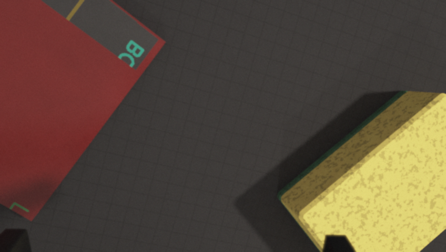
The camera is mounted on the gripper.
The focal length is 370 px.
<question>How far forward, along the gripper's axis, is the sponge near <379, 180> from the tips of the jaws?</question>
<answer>9.5 centimetres</answer>
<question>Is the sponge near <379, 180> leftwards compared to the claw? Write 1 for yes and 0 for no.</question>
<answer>0</answer>
